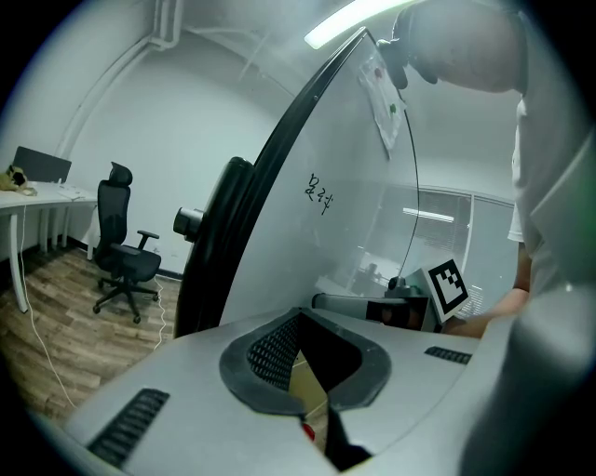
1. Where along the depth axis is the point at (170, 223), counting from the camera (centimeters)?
133.7 centimeters
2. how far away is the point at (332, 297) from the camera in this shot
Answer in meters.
0.159 meters
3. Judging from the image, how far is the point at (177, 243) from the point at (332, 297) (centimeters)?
199.9 centimeters
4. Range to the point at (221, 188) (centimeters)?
8.4 centimeters
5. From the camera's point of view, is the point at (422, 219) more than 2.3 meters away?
no
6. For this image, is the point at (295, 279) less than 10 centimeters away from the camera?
no
